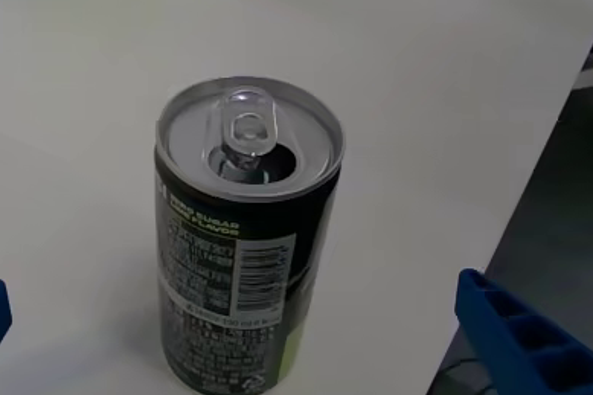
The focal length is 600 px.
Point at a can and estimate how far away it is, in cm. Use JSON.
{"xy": [244, 192], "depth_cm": 15.0}
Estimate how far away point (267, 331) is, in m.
0.184
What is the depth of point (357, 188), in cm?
29.5
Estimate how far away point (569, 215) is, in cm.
142.1
